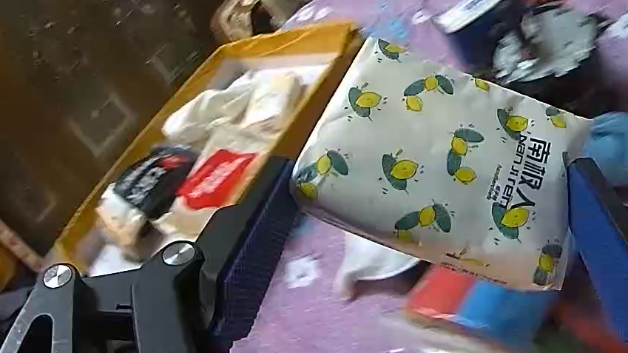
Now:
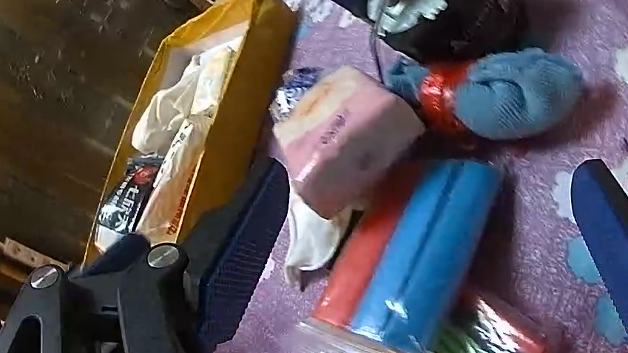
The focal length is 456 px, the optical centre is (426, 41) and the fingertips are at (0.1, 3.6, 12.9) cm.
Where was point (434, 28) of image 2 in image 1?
[556, 86]
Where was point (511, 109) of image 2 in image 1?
[620, 157]
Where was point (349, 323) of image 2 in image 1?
[451, 315]
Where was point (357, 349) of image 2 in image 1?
[449, 342]
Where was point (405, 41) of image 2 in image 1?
[533, 90]
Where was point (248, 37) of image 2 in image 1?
[335, 65]
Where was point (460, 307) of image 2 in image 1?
[551, 316]
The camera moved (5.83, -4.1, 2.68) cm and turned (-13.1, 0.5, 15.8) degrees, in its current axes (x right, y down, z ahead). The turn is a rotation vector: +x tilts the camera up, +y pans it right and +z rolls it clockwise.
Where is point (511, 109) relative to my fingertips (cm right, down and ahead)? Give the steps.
Match in image 1: (620, 157)
Lens distortion: large, but it mostly cancels out here
With the camera's turn undone = (620, 157) rotated by (13.1, -0.5, -15.8) degrees = (622, -3)
Disparity in y = -3 − 109 = -112 px
Pixels from centre = -3 − 41 = -44 px
Depth = (focal length × move down − pixels from centre × move ahead) / disparity = (456 × (-4.1) − (-44) × 2.68) / (-112) = (-1869.6 − (-117.92)) / (-112) = -1751.68 / (-112) = 15.6 cm
Right of the camera = (x − centre x) × depth / focal length = (511 − 426) × 15.6 / 456 = 2.9 cm
Down from the camera = (y − centre y) × depth / focal length = (109 − 41) × 15.6 / 456 = 2.3 cm
From the fingertips = (right, down, depth) − fingertips = (2.9, 2.3, 15.6) − (0.1, 3.6, 12.9) = (2.8, -1.3, 2.7) cm
Is that point where the fingertips would close? no
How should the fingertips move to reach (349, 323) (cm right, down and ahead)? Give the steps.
Match in image 1: (451, 315)
Lens distortion: too large to triangulate
Depth ≈ 14.0 cm
Right of the camera ≈ -2.8 cm
Down from the camera ≈ 10.2 cm
From the fingertips = (right, down, depth) − fingertips = (-2.8, 10.2, 14.0) − (0.1, 3.6, 12.9) = (-2.9, 6.6, 1.1) cm
Is that point where the fingertips would close? no
